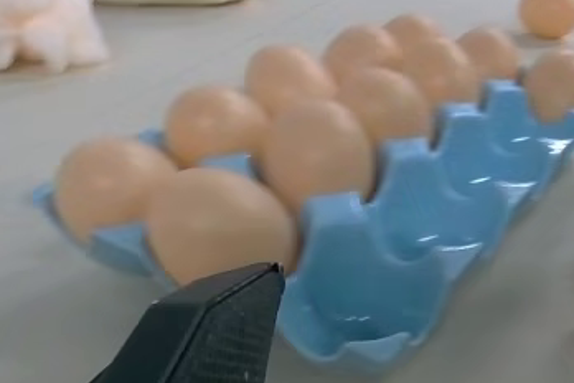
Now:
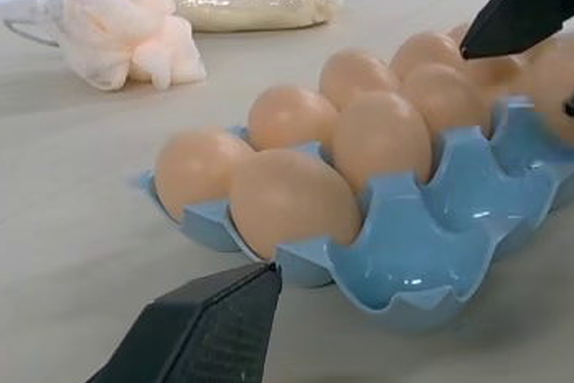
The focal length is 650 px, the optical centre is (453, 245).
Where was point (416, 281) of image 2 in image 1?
[363, 318]
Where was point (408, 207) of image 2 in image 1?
[352, 234]
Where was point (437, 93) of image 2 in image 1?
[377, 98]
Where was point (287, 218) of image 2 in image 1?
[216, 249]
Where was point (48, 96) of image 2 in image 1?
out of view
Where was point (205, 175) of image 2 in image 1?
[115, 194]
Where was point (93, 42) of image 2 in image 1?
out of view
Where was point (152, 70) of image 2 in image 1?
[45, 50]
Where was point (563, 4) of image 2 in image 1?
moved
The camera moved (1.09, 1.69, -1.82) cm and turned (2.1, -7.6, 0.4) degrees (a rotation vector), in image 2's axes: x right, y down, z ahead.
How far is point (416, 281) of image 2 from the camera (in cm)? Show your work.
Match in image 1: (363, 318)
Lens distortion: small
Corrected for the turn = (363, 318) rotated by (-2.1, 7.6, -0.4) degrees = (450, 342)
Parallax in y = 342 - 281 = 61 px
Pixels from centre = 342 - 245 = 97 px
Depth = (focal length * move down - pixels from centre * move ahead) / parallax = (650 * 1.69 - 97 * (-1.82)) / 61 = (1098.5 - (-176.54)) / 61 = 1275.04 / 61 = 20.9 cm
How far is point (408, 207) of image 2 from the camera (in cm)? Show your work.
Match in image 1: (352, 234)
Lens distortion: small
Corrected for the turn = (352, 234) rotated by (-2.1, 7.6, -0.4) degrees = (439, 258)
Parallax in y = 258 - 207 = 51 px
Pixels from centre = 258 - 245 = 13 px
Depth = (focal length * move down - pixels from centre * move ahead) / parallax = (650 * 1.69 - 13 * (-1.82)) / 51 = (1098.5 - (-23.66)) / 51 = 1122.16 / 51 = 22.0 cm
